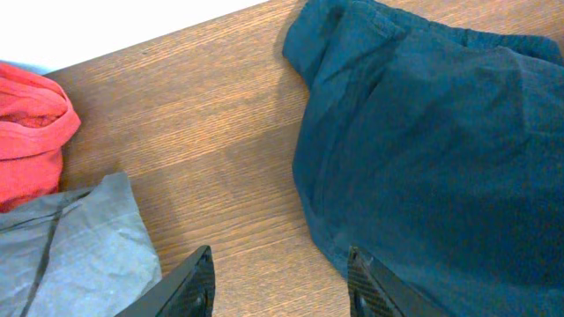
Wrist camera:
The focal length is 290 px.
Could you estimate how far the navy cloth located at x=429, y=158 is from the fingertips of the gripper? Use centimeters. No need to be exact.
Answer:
That's about 20 cm.
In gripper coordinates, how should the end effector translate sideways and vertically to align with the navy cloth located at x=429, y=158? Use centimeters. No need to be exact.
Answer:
The in-plane displacement from the gripper axis to the navy cloth located at x=429, y=158 amounts to 13 cm to the right and 4 cm down.
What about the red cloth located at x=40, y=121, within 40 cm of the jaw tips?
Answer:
Yes.
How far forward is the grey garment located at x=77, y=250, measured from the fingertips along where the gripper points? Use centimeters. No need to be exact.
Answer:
Around 10 cm to go.
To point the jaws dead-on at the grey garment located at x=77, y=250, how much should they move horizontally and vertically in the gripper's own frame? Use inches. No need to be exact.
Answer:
You'd move 7 in to the left and 4 in down.
